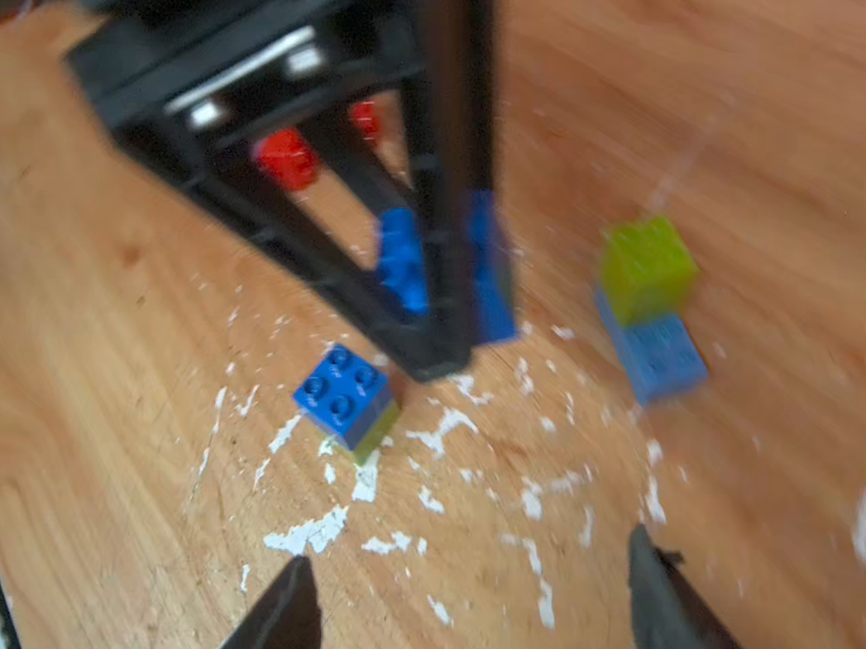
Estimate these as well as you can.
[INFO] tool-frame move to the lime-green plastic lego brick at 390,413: Left: 44 millimetres, down: 94 millimetres, forward: 151 millimetres
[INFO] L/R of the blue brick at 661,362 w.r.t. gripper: Right
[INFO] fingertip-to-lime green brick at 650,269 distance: 200 millimetres
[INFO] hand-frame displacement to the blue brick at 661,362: Right: 89 millimetres, down: 74 millimetres, forward: 163 millimetres
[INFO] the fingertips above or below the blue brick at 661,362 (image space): Below
